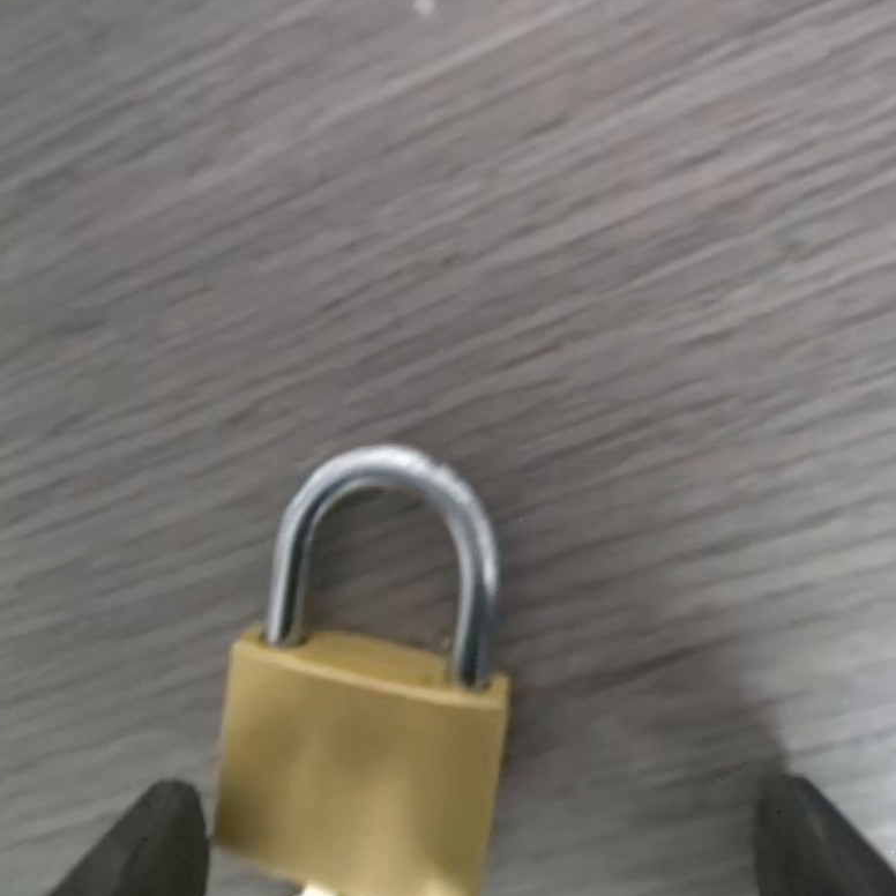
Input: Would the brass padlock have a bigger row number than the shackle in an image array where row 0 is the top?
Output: Yes.
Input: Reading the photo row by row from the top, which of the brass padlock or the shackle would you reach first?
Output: The shackle.
